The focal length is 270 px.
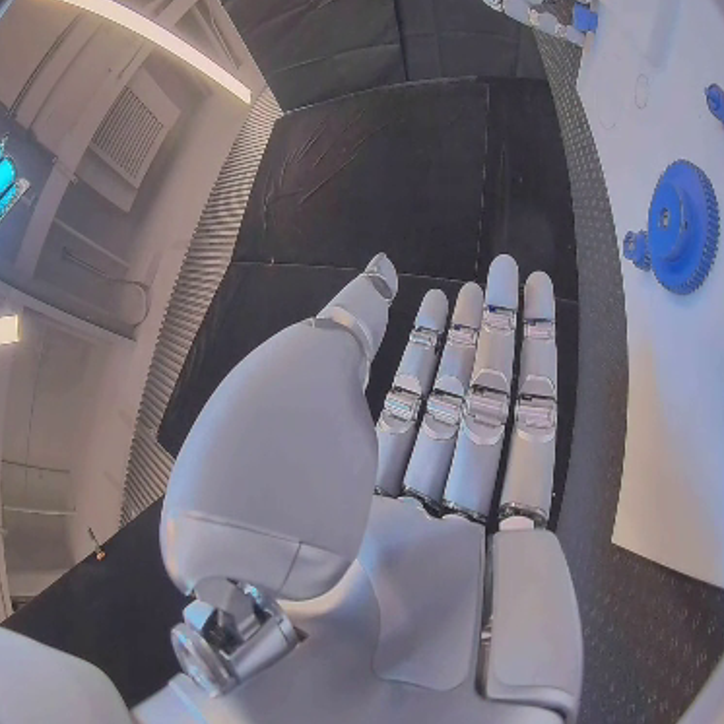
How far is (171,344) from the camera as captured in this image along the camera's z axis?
1287 millimetres

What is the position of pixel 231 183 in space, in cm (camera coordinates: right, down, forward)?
(-76.7, -84.2, 128.7)

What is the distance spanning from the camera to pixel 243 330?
1006 millimetres

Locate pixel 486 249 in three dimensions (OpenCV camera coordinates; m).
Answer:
(0.343, -0.241, 0.647)

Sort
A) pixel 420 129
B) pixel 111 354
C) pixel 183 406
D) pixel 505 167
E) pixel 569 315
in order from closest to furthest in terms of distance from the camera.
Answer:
pixel 569 315, pixel 505 167, pixel 420 129, pixel 183 406, pixel 111 354

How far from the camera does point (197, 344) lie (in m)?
1.139

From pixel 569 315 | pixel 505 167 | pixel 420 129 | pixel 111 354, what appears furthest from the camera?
pixel 111 354

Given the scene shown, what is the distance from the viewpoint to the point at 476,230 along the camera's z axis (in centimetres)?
66.4

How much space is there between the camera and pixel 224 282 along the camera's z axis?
1144mm

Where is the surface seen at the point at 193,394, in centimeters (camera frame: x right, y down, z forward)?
(-77.4, 13.3, 105.5)

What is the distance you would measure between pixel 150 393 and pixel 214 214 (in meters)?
0.972

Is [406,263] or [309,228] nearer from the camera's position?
[406,263]

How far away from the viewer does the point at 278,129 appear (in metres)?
1.145

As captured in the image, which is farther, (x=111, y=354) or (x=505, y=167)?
(x=111, y=354)

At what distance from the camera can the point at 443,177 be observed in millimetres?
725

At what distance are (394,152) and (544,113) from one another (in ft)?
1.819

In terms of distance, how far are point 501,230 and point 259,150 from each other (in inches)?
51.41

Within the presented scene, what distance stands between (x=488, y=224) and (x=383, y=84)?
2.363ft

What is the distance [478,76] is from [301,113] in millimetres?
863

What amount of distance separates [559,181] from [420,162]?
451 mm

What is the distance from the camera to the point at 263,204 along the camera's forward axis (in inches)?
43.10

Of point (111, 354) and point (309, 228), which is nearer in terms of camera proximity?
point (309, 228)

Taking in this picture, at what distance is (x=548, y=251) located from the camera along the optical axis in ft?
1.895
